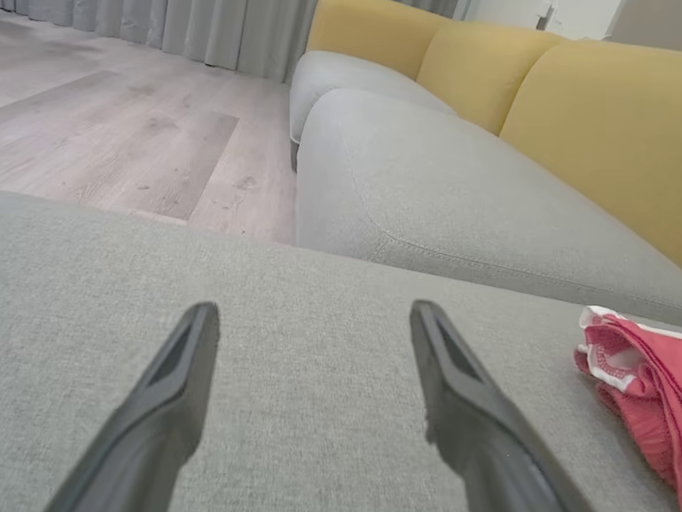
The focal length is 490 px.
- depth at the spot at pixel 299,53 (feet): 11.5
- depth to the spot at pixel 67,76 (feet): 6.9
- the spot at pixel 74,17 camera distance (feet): 10.6
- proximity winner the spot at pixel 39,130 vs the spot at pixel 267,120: spot at pixel 39,130
